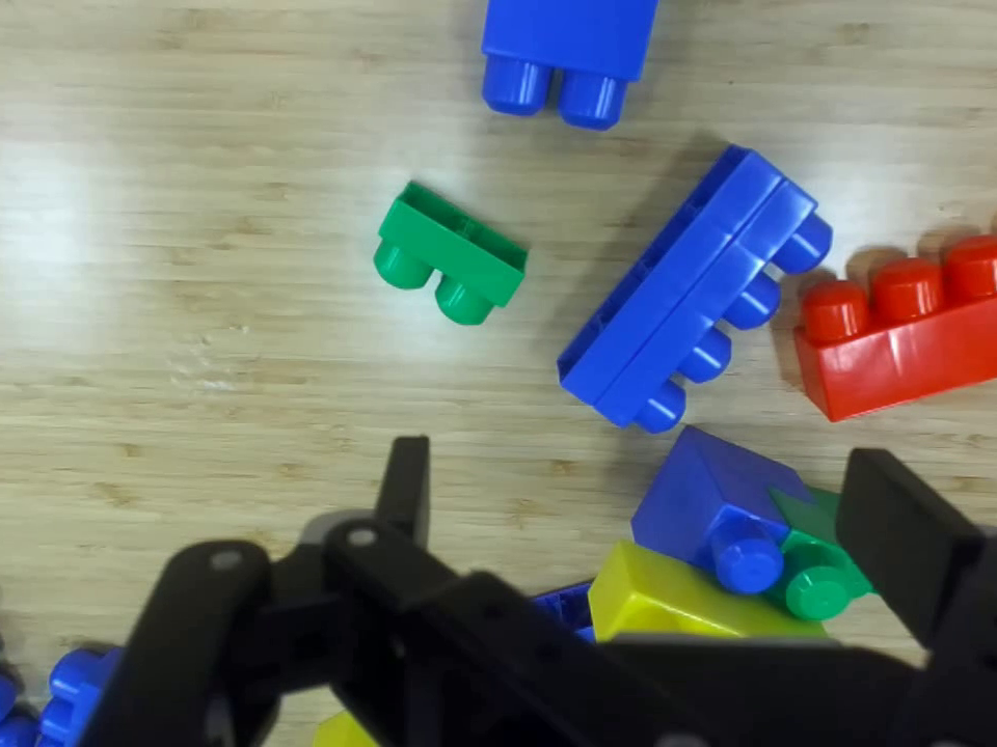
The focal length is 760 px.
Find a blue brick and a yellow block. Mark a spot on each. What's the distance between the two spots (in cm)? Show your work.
Blue brick: at (580, 37), depth ≈ 29.0 cm
Yellow block: at (653, 595), depth ≈ 28.7 cm
Offset across the image ≈ 21.3 cm
Depth offset = 29.0 - 28.7 = 0.3 cm
Total distance = √(offset across the image² + depth offset²) = √(21.3² + 0.3²) = 21.3 cm
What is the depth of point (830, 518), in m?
0.35
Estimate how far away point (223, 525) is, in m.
0.41
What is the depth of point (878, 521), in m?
0.14
